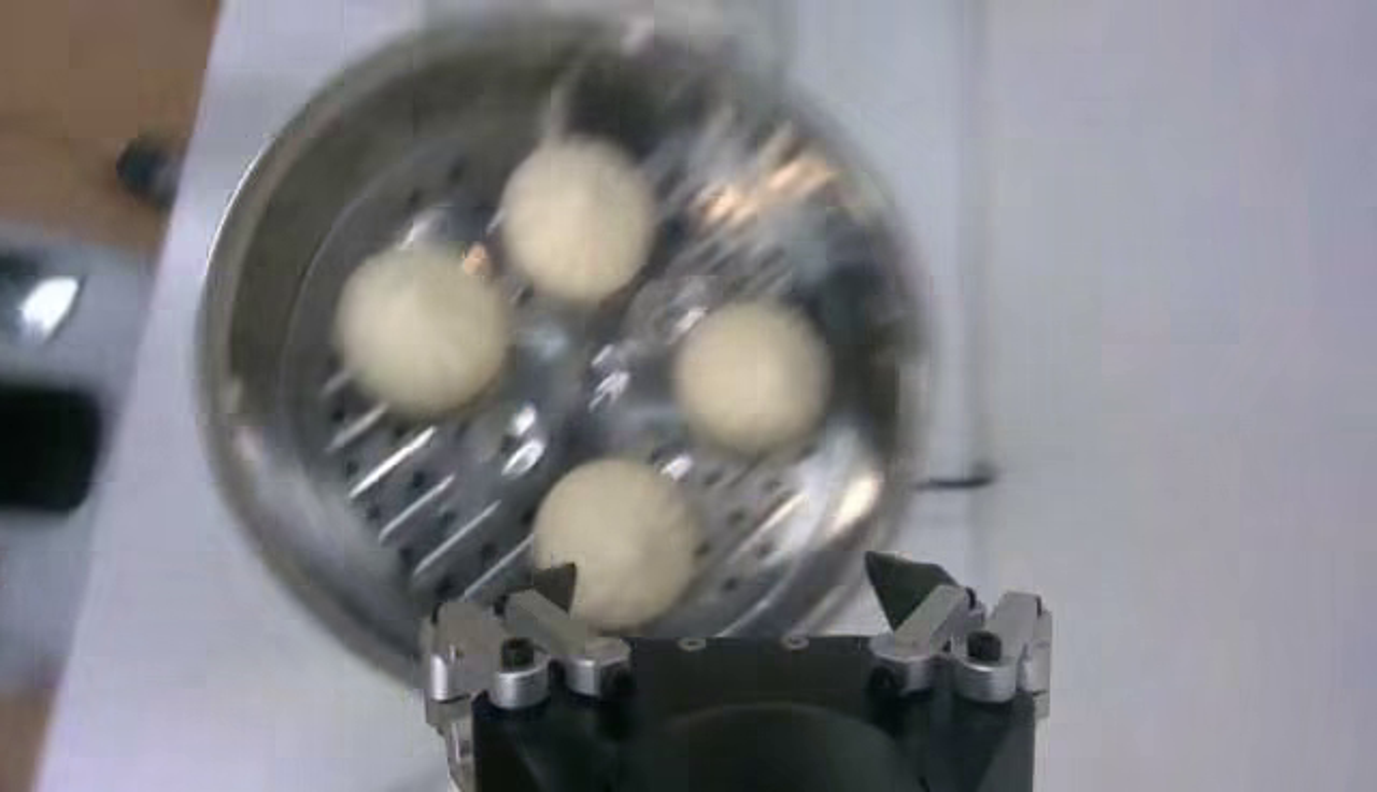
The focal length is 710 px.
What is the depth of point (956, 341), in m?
0.568
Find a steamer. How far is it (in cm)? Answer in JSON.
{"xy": [259, 433], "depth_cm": 28.1}
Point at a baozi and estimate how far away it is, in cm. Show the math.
Location: (754, 375)
Edge pixels: (689, 423), (813, 334)
Apparent size = sqrt((813 - 689)**2 + (423 - 334)**2) = 153 px
Real size ~ 7.3 cm
Depth = focal length * real size / apparent size = 710 * 7.3 / 153 = 33.9 cm
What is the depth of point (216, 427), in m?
0.250
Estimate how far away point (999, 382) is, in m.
0.568
